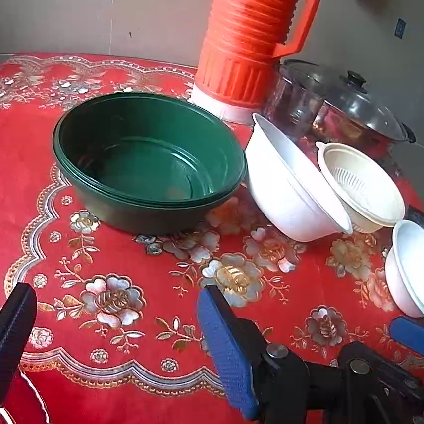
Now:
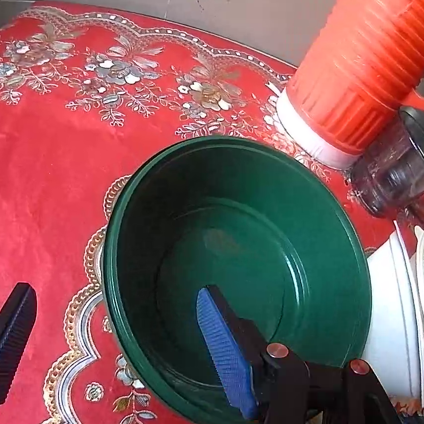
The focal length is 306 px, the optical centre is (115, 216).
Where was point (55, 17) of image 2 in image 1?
[30, 62]
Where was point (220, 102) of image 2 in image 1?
hidden
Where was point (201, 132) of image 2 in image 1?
hidden
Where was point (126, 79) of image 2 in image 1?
[78, 91]
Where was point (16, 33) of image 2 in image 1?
[4, 73]
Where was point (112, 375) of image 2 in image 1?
[67, 226]
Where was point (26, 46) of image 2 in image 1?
[12, 80]
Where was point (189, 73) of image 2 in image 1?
[123, 83]
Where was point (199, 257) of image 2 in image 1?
[124, 166]
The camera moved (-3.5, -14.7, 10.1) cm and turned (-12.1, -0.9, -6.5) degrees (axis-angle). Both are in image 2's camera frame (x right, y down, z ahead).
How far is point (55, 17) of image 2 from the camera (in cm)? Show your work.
Match in image 1: (30, 62)
Lens distortion: too large to triangulate
Depth ≈ 35.8 cm
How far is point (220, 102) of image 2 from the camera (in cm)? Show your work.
Match in image 1: hidden, so can't triangulate
Depth ≈ 29.9 cm
